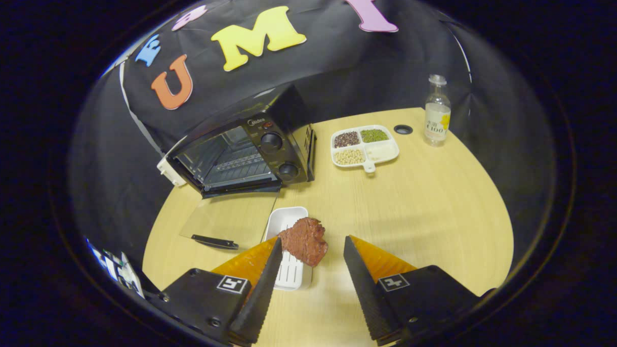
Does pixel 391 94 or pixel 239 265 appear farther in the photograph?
pixel 391 94

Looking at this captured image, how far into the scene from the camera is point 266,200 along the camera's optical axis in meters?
0.367

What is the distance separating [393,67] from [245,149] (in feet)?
2.191

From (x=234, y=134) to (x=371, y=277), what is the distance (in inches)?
23.71

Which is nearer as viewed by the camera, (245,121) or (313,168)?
(245,121)

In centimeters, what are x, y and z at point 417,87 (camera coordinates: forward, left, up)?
(47.2, -45.8, 42.4)

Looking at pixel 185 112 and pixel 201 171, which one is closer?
pixel 201 171

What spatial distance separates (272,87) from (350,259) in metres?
0.664

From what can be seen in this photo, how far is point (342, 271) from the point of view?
0.667 feet

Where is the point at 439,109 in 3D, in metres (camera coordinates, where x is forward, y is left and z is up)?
(0.242, -0.289, 0.167)

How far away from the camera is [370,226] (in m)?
0.248

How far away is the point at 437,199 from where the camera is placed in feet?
0.761

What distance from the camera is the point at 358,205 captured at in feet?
0.940

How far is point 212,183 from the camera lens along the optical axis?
1.350 ft

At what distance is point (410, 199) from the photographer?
0.258 meters

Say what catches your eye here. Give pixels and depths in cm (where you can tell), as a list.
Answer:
- white ribbed tray (287, 220): 28.0 cm
- round wooden table (429, 208): 22.7 cm
- black toaster oven (248, 153): 48.4 cm
- small clear bottle (437, 113)

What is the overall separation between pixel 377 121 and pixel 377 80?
221 millimetres

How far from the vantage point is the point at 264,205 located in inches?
13.98
